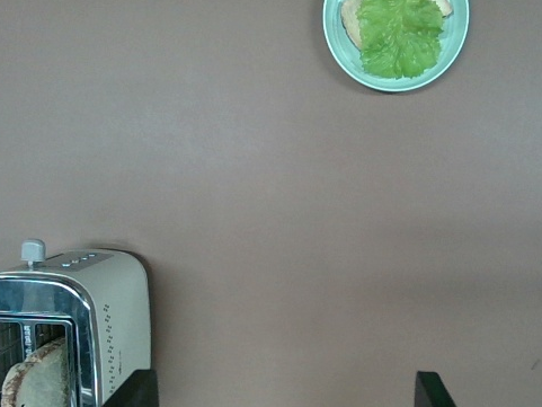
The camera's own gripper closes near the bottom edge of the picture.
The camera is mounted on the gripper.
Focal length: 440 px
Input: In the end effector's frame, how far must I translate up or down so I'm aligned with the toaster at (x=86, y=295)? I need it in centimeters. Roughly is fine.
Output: 4 cm down.
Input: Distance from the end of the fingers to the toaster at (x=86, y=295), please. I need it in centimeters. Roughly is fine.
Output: ~41 cm.
